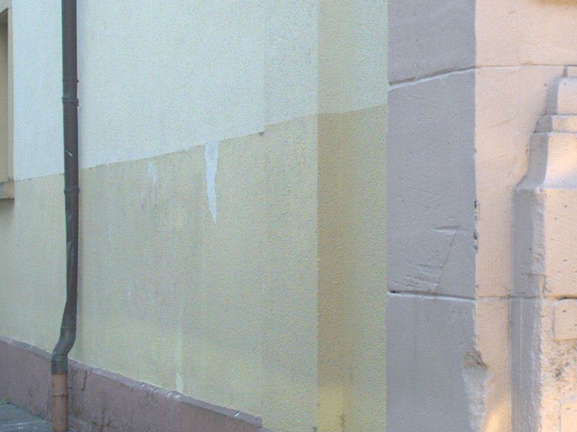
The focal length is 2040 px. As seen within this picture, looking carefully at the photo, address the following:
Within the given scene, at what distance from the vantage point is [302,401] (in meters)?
8.45

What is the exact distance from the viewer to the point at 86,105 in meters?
13.8

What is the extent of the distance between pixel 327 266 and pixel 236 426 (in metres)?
1.95

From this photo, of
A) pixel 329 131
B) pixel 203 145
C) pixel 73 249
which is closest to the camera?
pixel 329 131

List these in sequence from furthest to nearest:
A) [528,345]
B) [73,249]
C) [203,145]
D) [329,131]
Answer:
[73,249] > [203,145] > [329,131] > [528,345]

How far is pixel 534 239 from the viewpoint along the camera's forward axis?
3.01 meters

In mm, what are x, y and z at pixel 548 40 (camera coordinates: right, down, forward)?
(390, -262, 3074)

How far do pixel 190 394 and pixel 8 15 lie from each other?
7.80m

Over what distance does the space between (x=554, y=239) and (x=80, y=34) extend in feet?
36.1

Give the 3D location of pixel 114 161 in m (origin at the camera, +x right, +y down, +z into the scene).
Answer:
(-1.11, -0.35, 13.06)

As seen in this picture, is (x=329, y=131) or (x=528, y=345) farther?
(x=329, y=131)

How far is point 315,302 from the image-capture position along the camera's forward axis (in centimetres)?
817

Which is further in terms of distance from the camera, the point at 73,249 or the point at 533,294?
the point at 73,249

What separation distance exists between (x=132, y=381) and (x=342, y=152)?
468 centimetres

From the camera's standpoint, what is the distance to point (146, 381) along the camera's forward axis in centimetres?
1210

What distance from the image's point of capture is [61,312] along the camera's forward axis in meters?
15.2

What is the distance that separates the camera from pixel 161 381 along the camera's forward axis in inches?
461

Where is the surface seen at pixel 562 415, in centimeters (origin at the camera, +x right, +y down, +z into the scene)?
(40, 29, 299)

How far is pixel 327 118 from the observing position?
8087 millimetres

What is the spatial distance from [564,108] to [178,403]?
319 inches

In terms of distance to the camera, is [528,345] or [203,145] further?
[203,145]

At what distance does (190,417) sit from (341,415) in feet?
9.08

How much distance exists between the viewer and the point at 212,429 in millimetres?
10239
